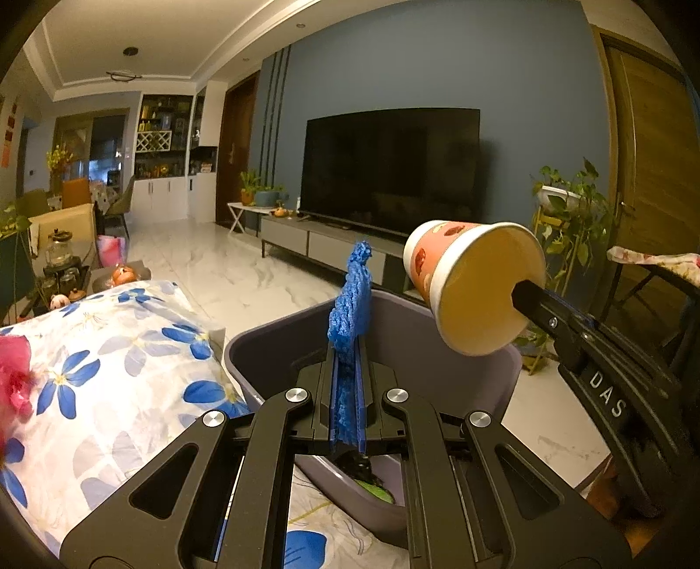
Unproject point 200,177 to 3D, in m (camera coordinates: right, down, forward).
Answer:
(-2.389, -1.663, 3.622)

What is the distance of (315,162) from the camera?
197.8 cm

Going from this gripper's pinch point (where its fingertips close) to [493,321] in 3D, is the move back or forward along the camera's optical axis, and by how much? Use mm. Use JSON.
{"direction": "back", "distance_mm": 21}

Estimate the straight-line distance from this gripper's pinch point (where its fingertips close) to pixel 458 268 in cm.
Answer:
6.7

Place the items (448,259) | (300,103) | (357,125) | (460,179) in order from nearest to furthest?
(448,259) → (460,179) → (357,125) → (300,103)

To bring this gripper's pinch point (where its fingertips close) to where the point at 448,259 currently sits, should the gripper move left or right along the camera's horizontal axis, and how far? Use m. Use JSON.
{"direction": "right", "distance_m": 0.039}

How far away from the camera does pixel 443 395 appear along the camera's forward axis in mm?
293

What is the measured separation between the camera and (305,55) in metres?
2.011

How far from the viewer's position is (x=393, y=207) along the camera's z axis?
1.628m

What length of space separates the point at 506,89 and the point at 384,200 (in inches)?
43.51

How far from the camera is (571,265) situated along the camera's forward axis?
86.4 cm

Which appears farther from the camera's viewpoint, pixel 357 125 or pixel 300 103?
pixel 300 103

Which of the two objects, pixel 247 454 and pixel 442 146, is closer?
pixel 247 454

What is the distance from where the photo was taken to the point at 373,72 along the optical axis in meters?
1.598

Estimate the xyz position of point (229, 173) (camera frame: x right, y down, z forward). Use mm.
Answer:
(-1745, -1562, 3451)

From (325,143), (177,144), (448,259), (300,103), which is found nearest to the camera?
(448,259)

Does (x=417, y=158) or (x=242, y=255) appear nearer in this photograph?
(x=417, y=158)

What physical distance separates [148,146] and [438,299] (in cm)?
511.3

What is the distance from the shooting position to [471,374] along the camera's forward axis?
0.871 feet

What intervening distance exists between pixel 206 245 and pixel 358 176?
184.7 centimetres

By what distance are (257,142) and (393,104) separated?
1.917 meters

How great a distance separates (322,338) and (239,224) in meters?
3.151

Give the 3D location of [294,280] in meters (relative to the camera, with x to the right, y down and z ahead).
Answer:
(-0.387, 0.004, 1.909)

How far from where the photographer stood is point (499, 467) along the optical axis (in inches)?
1.80

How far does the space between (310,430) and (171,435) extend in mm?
156

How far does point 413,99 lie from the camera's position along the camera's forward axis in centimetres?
147.7

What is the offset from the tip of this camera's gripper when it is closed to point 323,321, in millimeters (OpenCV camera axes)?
(-29, 14, 181)
